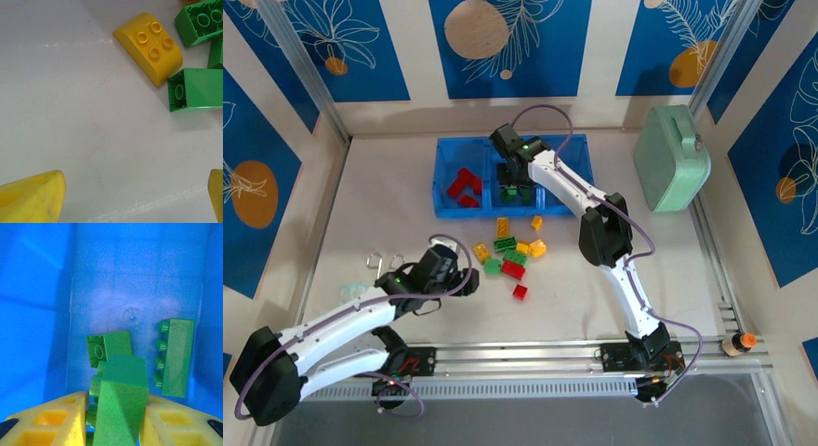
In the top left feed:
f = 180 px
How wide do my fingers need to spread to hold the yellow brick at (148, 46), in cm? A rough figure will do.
4 cm
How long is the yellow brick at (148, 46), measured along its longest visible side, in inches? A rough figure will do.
2 in
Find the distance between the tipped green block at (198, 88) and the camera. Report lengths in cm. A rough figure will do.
14 cm
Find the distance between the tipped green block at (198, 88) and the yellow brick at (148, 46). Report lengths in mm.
53 mm
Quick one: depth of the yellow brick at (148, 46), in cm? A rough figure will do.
15 cm
